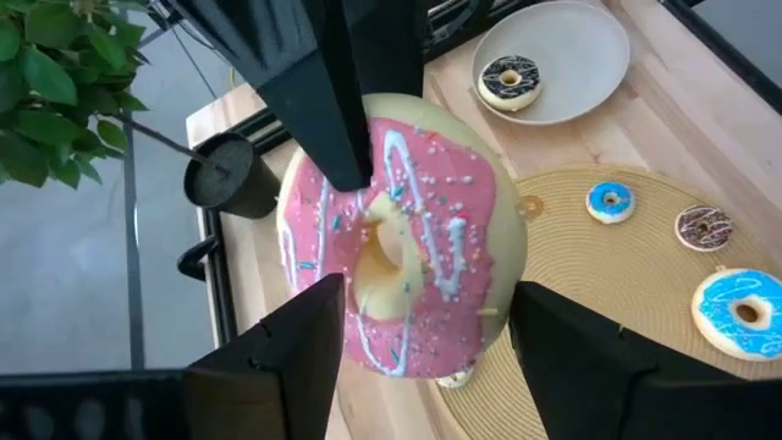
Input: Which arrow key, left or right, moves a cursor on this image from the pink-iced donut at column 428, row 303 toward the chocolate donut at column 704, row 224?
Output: Right
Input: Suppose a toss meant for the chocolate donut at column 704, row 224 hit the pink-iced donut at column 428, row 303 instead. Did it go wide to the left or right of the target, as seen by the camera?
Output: Left
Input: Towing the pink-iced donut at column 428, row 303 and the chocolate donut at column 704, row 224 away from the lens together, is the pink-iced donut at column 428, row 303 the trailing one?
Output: Yes
